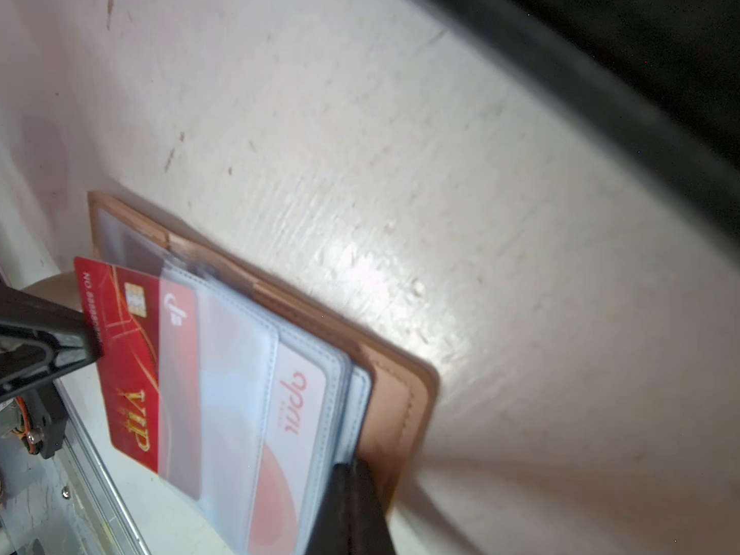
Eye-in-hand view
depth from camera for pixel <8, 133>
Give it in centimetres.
19 centimetres
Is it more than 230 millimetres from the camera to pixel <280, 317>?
no
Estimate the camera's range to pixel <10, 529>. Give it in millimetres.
465 millimetres
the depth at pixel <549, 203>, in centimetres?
6 centimetres
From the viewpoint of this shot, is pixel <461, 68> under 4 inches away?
yes
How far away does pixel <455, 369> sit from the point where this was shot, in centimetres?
8 centimetres
